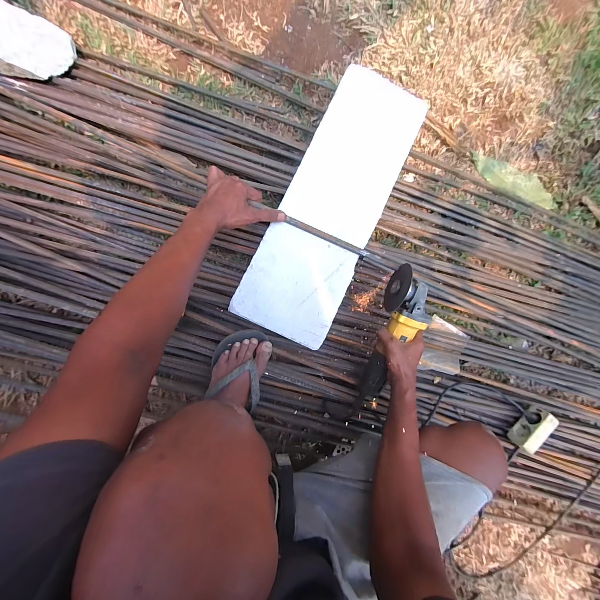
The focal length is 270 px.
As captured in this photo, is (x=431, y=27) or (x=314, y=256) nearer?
(x=314, y=256)

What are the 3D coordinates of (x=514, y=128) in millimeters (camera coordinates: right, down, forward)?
(637, -511, 797)

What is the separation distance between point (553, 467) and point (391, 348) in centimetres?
70.3

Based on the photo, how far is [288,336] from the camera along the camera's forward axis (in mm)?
528

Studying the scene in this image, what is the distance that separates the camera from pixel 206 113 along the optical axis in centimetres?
67.0

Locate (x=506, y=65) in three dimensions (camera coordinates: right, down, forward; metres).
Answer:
(0.602, -0.682, 0.783)

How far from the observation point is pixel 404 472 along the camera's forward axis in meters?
0.42

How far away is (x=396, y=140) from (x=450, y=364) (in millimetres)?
581

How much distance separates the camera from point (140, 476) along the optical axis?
0.15 meters

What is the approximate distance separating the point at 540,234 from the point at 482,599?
1.12 m

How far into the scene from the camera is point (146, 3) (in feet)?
2.21

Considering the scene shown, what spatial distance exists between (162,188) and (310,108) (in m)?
0.45

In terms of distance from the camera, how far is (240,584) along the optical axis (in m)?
0.14

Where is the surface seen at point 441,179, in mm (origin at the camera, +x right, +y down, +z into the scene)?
(406, -344, 768)

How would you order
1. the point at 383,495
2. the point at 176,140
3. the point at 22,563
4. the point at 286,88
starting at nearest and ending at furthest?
the point at 22,563 < the point at 383,495 < the point at 176,140 < the point at 286,88

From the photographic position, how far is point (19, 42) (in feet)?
1.81

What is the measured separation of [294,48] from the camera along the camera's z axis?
0.74m

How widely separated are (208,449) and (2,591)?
0.10 metres

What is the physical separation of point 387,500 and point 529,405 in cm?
63.3

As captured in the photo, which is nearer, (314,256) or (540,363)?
(314,256)

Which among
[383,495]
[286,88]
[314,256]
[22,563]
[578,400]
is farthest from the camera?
[578,400]

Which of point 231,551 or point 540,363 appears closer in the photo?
point 231,551

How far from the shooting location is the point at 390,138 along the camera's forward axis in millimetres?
597
